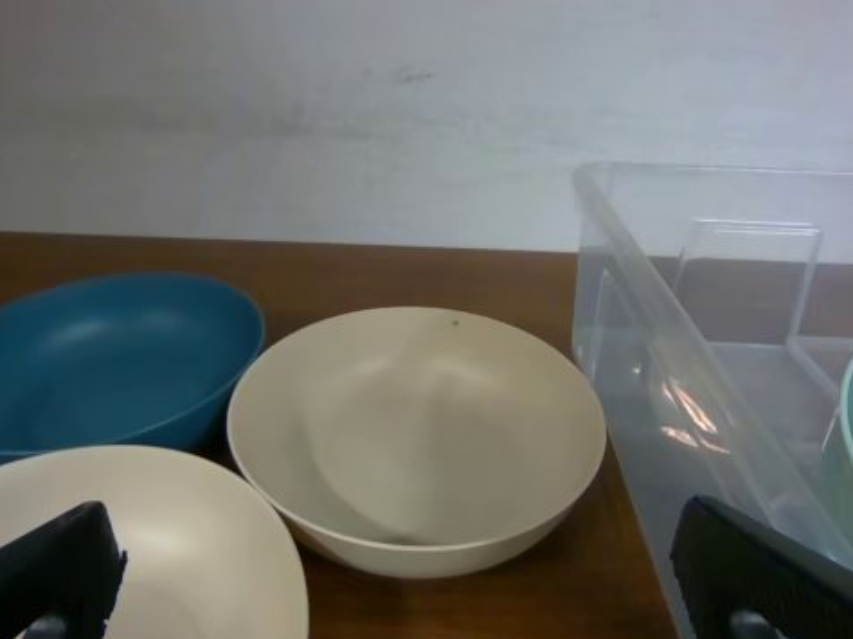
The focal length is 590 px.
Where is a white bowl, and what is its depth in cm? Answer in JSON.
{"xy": [420, 422], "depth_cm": 37.2}
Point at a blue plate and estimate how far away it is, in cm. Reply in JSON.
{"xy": [103, 362], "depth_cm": 42.6}
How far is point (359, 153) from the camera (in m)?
0.58
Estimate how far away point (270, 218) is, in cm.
62.2
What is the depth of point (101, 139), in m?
0.59
